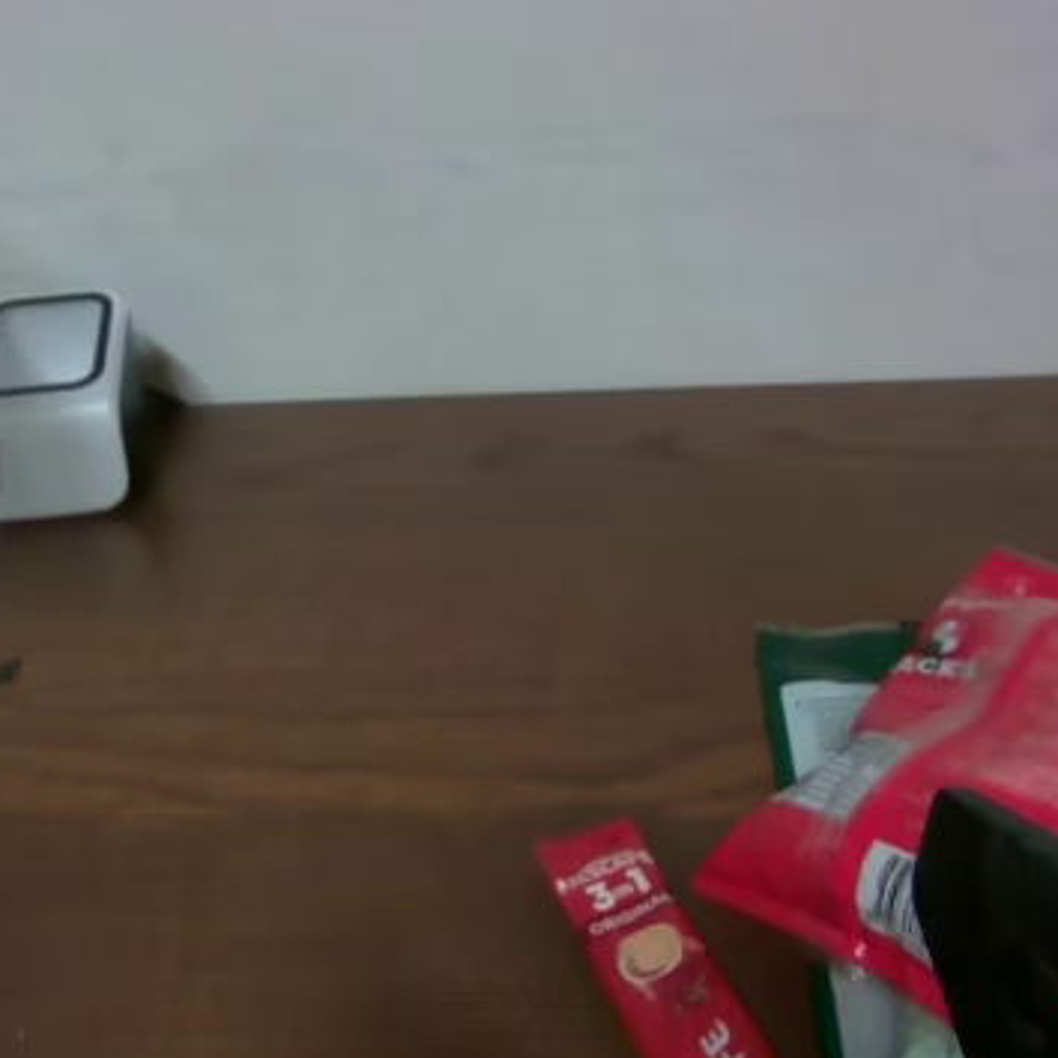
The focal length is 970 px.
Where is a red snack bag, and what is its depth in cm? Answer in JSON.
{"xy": [688, 1017], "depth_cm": 24.2}
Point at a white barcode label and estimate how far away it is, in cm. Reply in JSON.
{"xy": [886, 883], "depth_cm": 22.9}
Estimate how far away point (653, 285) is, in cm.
57.9
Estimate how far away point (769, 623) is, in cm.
40.0
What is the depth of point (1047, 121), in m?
0.52
